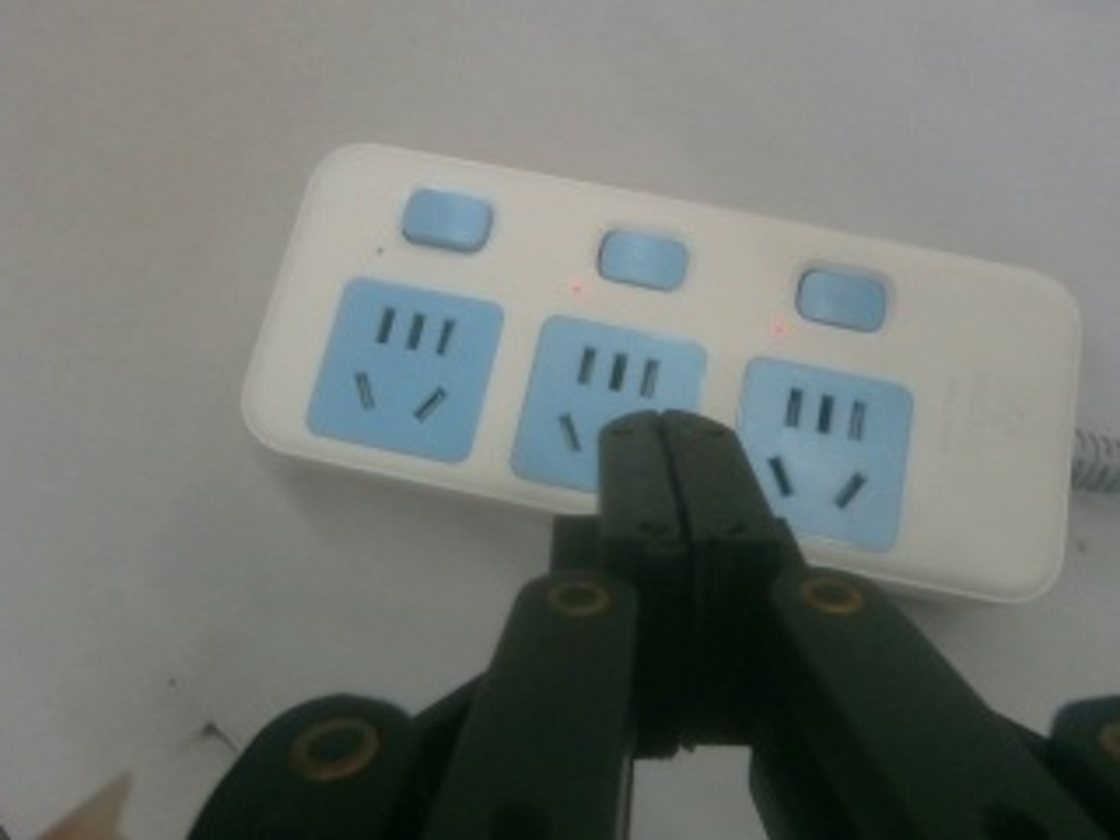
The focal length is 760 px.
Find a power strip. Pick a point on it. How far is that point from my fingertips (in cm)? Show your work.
Where the fingertips would meet: at (653, 464), depth ≈ 11.2 cm
Power strip: at (509, 306), depth ≈ 15.6 cm
Forward = object depth - fingertip depth = 15.6 - 11.2 = 4.4 cm
Right of the fingertips ≈ -2.6 cm
Down from the fingertips ≈ -3.0 cm
Total distance = √(forward² + right² + down²) = √(4.4² + (-2.6)² + (-3.0)²) = 5.9 cm
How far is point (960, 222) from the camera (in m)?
0.19
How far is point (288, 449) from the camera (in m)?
0.15
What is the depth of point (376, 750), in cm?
5.5
